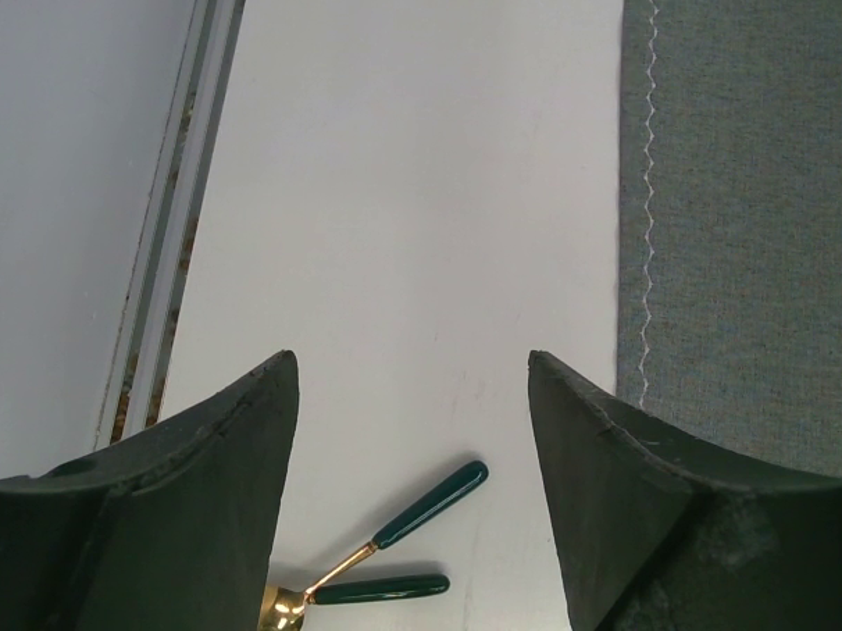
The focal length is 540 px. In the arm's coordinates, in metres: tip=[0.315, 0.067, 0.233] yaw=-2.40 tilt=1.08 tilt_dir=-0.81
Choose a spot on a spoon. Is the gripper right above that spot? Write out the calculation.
Spoon: at (286, 606)
Spot straight below the gripper: (428, 393)
Gap right in the picture: about -0.090 m
Gap up in the picture: about -0.133 m
Picture right, in the arm's axes = (cos(yaw), sin(yaw)) = (cos(-2.40), sin(-2.40)) = (-0.737, -0.675)
Picture up, in the arm's axes = (-sin(yaw), cos(yaw)) = (0.675, -0.737)
Move = gap right * picture right + gap up * picture up = -0.090 * (-0.737, -0.675) + (-0.133) * (0.675, -0.737) = (-0.023, 0.159) m
New position = tip + move = (0.315, 0.067) + (-0.023, 0.159) = (0.292, 0.226) m
Length of the move = sqrt((-0.023)^2 + 0.159^2) = 0.161 m
Lined up (within 0.02 m)? 0.161 >= 0.02, so no
